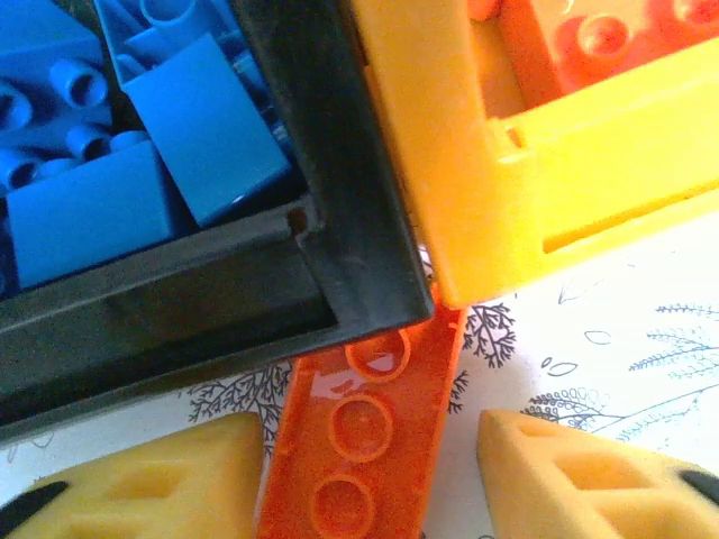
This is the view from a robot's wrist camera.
**Question:** Determine whether the floral-patterned worktop at pixel [628, 337] or the black bin at pixel [337, 225] is closer to the camera.
**Answer:** The black bin.

**Question:** For this image, is the yellow-orange bin at pixel [484, 212] less than 10 centimeters away from the camera? Reply YES or NO.
**Answer:** YES.

**Question:** Which is the far one, the red-orange plastic lego brick at pixel [360, 455] or the spot at [231, 271]?
**Answer:** The red-orange plastic lego brick at pixel [360, 455].

**Question:** The spot at [674, 474] or the spot at [462, 364], which one's closer?
**Answer:** The spot at [674, 474].

